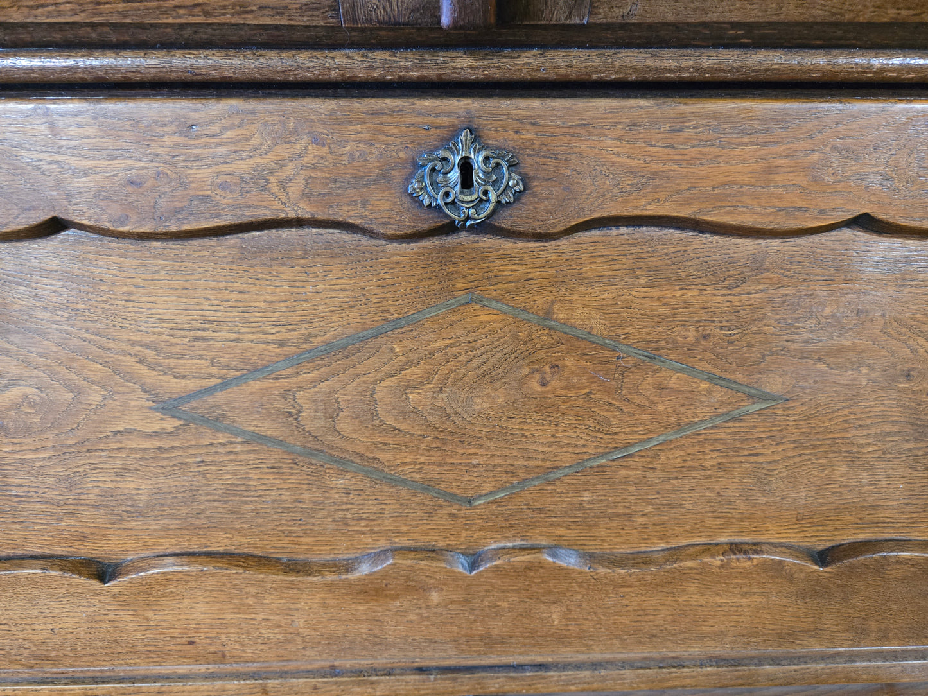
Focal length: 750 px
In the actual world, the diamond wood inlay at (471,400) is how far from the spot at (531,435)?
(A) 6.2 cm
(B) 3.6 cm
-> (B) 3.6 cm
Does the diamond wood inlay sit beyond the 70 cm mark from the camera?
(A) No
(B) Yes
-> (A) No
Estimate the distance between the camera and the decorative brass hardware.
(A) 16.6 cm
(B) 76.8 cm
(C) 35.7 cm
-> (C) 35.7 cm
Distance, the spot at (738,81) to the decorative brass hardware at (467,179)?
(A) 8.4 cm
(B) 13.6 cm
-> (B) 13.6 cm
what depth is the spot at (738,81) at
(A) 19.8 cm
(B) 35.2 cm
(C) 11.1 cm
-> (B) 35.2 cm
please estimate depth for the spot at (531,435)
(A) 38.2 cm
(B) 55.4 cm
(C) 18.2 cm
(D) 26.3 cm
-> (A) 38.2 cm
